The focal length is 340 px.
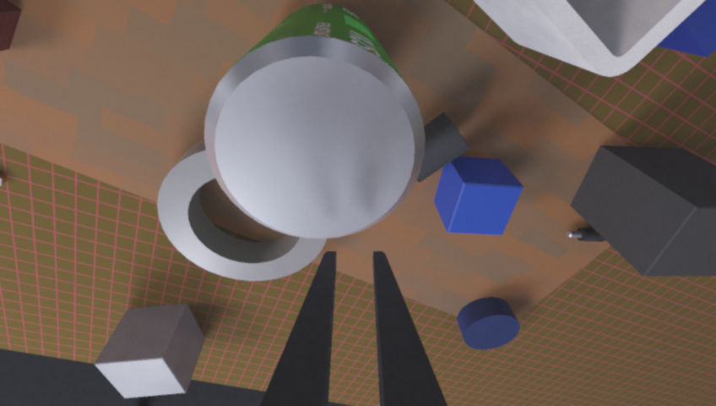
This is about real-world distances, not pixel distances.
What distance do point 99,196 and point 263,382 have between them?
270mm

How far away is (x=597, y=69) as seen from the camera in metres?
0.14

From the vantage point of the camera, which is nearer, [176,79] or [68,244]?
[176,79]

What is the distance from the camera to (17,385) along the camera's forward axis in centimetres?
180.4

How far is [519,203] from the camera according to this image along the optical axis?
266mm

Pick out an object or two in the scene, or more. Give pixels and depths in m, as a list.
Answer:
- box (653, 208): 0.200 m
- cylinder (487, 323): 0.316 m
- can (315, 128): 0.094 m
- plug (441, 145): 0.200 m
- block (476, 195): 0.211 m

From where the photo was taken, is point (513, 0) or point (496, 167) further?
point (496, 167)

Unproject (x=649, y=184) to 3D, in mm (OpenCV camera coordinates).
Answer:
(175, -11, 202)

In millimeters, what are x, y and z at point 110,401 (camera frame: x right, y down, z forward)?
(-1435, 1147, 1948)

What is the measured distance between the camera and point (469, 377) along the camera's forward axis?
16.18 inches

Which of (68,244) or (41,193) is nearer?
(41,193)

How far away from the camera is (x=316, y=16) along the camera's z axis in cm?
12.3

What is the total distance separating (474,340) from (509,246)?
0.11 m

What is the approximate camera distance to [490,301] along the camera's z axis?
323 mm

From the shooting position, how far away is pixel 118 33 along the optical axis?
0.604ft

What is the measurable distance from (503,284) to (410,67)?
0.22 metres

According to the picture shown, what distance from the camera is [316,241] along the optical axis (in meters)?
0.24

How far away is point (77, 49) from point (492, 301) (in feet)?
1.19
